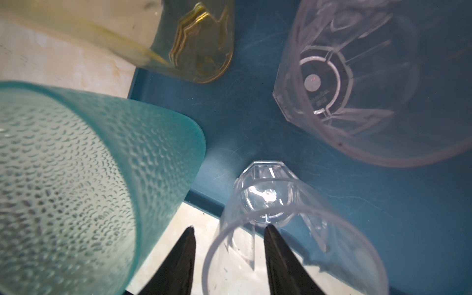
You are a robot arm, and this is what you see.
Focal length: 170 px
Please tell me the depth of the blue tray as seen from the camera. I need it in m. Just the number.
0.155
